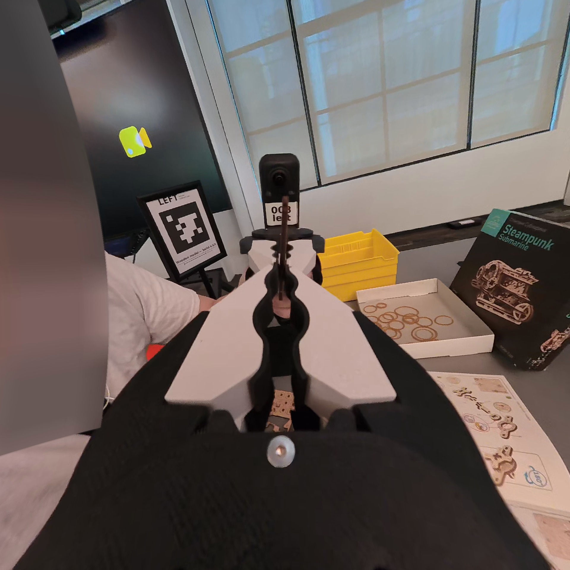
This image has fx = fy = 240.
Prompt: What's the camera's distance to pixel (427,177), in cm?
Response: The depth is 257.7 centimetres.

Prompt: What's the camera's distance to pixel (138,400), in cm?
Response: The depth is 6.4 centimetres.

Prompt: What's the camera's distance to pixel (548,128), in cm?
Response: The depth is 233.9 centimetres.

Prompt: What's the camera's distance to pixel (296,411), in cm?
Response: The depth is 34.6 centimetres.

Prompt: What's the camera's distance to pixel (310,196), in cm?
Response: The depth is 279.3 centimetres.

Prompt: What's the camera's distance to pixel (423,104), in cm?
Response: The depth is 237.8 centimetres.

